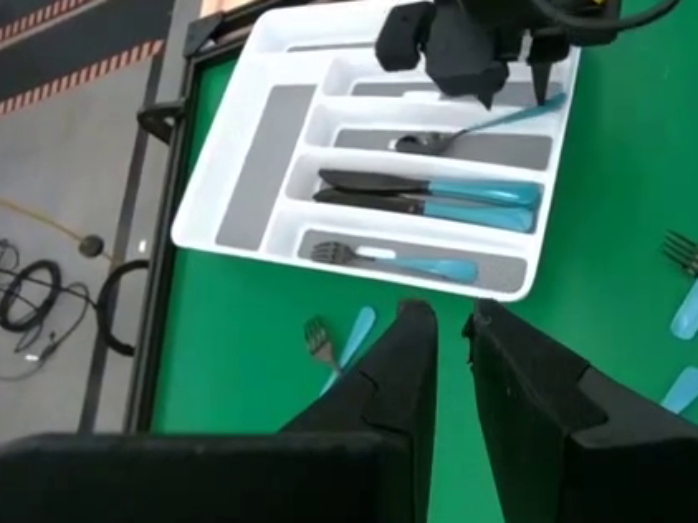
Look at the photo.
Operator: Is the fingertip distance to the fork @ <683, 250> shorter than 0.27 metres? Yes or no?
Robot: no
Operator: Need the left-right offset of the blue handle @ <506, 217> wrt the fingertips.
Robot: 0.078 metres right
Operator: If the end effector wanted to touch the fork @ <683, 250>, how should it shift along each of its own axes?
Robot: 0.202 metres right, then 0.093 metres down, then 0.282 metres forward
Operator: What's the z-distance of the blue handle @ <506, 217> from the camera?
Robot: 0.461 metres
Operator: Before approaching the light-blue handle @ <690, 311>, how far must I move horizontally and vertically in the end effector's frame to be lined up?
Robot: 0.197 metres right, then 0.127 metres down
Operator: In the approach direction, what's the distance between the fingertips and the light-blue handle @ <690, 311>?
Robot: 0.249 metres
